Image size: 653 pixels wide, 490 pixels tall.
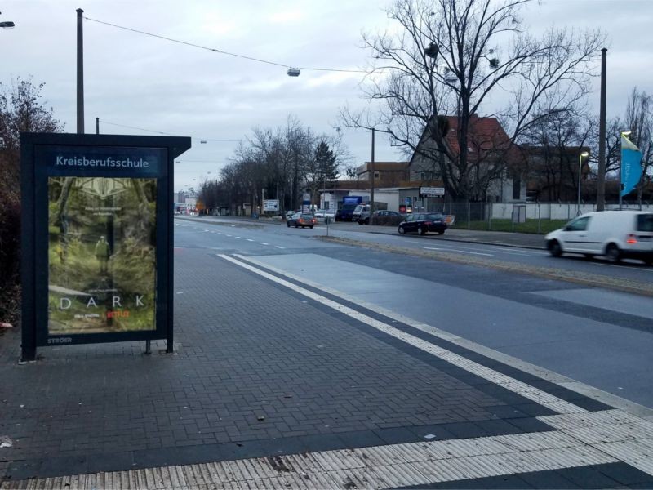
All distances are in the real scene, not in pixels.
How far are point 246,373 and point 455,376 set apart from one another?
7.34 ft

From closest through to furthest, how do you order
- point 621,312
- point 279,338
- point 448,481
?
1. point 448,481
2. point 279,338
3. point 621,312

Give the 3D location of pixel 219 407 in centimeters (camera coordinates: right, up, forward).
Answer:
(-95, -145, 619)

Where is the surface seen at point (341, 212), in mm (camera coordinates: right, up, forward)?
(1653, 3529, 75875)

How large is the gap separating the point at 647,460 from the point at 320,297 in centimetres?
875

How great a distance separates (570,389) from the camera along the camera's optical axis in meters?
6.97

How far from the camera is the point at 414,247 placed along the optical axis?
99.1 ft

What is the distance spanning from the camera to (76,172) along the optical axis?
24.4ft

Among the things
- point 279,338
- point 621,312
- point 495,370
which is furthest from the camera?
point 621,312

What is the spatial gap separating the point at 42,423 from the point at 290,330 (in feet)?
15.1

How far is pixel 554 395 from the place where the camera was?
6758 mm

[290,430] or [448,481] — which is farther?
[290,430]

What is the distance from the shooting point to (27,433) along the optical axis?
5453 mm

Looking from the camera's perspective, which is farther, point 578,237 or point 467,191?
point 467,191

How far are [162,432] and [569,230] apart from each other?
21.2 m

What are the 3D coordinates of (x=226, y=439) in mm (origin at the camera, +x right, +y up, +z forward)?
(-777, -1513, 5387)

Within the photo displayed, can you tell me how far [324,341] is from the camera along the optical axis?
360 inches

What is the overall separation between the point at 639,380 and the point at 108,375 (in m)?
5.59

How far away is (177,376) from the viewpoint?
7.16 meters

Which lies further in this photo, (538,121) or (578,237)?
(538,121)

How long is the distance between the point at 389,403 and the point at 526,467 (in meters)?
1.71

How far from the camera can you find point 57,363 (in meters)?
7.64

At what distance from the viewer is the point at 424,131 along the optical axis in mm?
49594
